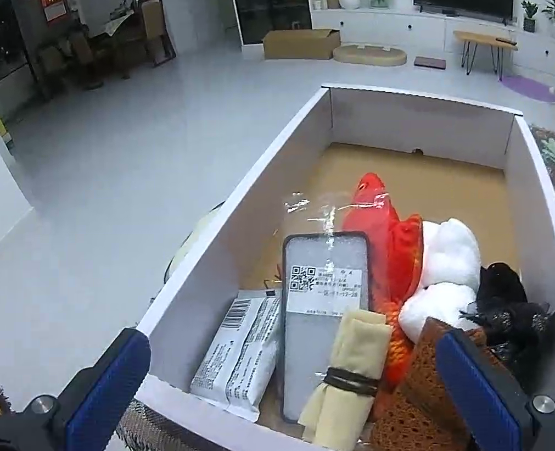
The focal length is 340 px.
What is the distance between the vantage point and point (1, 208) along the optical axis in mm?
1440

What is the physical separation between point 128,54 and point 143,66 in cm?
25.0

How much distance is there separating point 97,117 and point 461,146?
9.751 feet

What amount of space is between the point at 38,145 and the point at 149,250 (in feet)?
7.291

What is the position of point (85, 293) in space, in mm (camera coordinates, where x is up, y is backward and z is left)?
(-266, -1180, 771)

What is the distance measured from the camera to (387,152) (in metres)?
0.497

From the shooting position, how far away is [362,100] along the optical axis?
0.486 metres

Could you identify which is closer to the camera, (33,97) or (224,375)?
(224,375)

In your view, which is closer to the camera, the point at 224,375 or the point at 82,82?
the point at 224,375

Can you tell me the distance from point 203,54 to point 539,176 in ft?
12.516

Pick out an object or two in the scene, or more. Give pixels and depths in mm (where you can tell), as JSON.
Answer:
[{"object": "white cardboard box", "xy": [198, 273], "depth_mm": 298}, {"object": "crumpled black bag", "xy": [514, 317], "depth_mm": 217}, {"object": "white sealed packet", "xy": [240, 358], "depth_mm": 237}, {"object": "QR label", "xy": [325, 290]}, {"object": "red cushion", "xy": [382, 229]}, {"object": "dark band", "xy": [349, 378]}]

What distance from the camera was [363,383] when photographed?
193 millimetres

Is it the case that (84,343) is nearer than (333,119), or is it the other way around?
(333,119)

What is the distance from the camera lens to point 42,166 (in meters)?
2.121

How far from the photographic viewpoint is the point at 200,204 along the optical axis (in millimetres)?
1461

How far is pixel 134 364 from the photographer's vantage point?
0.298 ft

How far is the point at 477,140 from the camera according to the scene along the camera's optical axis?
0.426 m

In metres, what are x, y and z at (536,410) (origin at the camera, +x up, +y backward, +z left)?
(-0.043, -0.053, -0.061)
